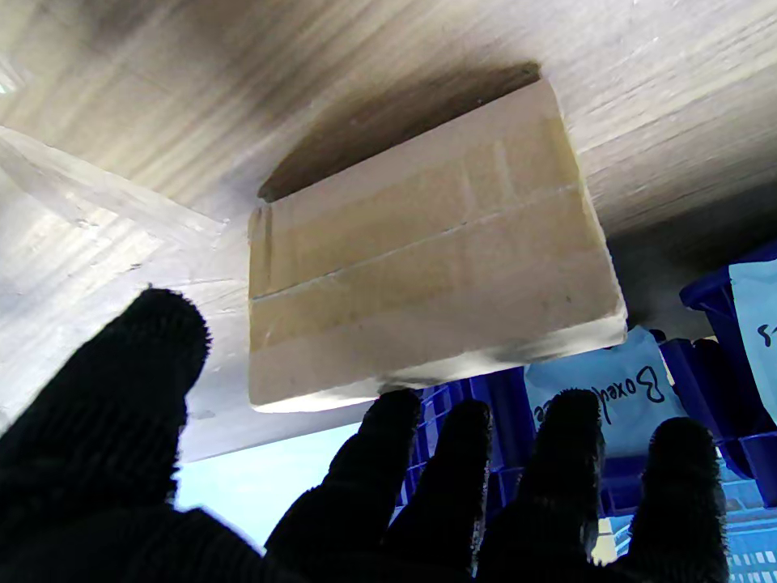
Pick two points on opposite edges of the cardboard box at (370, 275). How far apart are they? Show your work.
Physical size: about 10.9 cm
Edge pixels: (250, 313), (592, 208)
Size in pixels = sqrt((592 - 250)^2 + (313 - 208)^2) = 358 px
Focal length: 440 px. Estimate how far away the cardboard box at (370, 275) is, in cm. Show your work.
Distance = focal length * physical size / size in pixels = 440 * 10.9 / 358 = 13.4 cm
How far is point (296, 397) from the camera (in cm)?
13.0
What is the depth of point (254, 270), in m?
0.15
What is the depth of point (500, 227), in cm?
11.8
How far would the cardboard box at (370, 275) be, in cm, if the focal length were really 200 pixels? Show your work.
Distance = focal length * physical size / size in pixels = 200 * 10.9 / 358 = 6.1 cm
